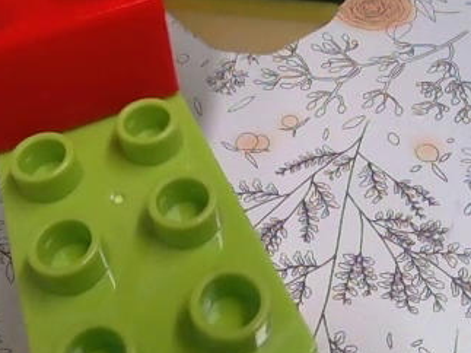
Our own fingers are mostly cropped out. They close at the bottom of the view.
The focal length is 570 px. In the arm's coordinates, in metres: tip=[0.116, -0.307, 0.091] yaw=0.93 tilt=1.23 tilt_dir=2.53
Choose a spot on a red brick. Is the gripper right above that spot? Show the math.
Red brick: pixel (51, 22)
Going straight down, the gripper lands at: (241, 346)
Gap right in the picture ≈ -0.021 m
Gap up in the picture ≈ 0.025 m
Picture right, in the arm's axes = (cos(yaw), sin(yaw)) = (cos(0.93), sin(0.93)) = (0.598, 0.802)
Picture up, in the arm's axes = (-sin(yaw), cos(yaw)) = (-0.802, 0.598)
Move = gap right × picture right + gap up × picture up = -0.021 × (0.598, 0.802) + 0.025 × (-0.802, 0.598) = (-0.033, -0.002) m
Goal = tip + move = (0.116, -0.307) + (-0.033, -0.002) = (0.083, -0.309) m
Distance to move = √((-0.033)² + (-0.002)²) = 0.033 m
Lined up (within 0.02 m)? 0.033 ≥ 0.02, so no
